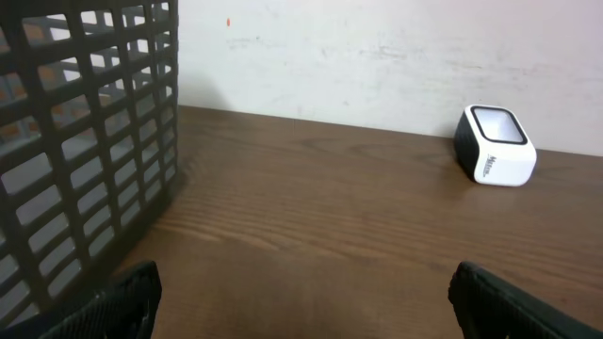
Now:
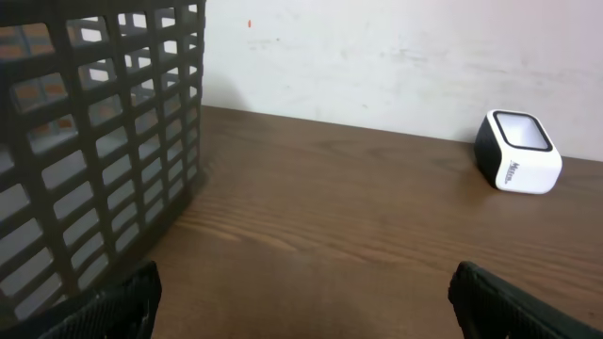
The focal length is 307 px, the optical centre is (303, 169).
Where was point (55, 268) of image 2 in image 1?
[21, 276]
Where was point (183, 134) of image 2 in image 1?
[158, 134]
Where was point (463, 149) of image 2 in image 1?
[443, 144]
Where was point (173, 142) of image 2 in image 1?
[148, 143]
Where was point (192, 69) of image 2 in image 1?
[167, 68]
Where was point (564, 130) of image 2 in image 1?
[539, 123]
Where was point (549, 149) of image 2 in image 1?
[524, 142]
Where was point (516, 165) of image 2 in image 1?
[493, 158]
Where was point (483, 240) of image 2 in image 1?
[462, 233]
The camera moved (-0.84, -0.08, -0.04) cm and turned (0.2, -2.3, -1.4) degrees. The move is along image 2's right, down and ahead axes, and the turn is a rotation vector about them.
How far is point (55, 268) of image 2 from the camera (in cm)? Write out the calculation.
In image 1: (21, 276)
Lens distortion: small
With the camera's turn undone = (21, 276) rotated by (-0.2, 2.3, 1.4) degrees = (40, 267)
Shift in x = 40 − 55 = -15 px
Pixels from centre = 40 − 303 = -263 px
Depth = (focal length × move right − pixels from centre × move ahead) ÷ shift = (307 × (-0.84) − (-263) × (-0.04)) ÷ (-15) = (-257.88 − 10.52) ÷ (-15) = -268.4 ÷ (-15) = 17.9 cm
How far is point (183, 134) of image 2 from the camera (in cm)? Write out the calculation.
In image 1: (158, 134)
Lens distortion: small
With the camera's turn undone = (158, 134) rotated by (-0.2, 2.3, 1.4) degrees = (174, 132)
Shift in x = 174 − 183 = -9 px, too small to triangulate
Depth by eye ≈ 29.4 cm
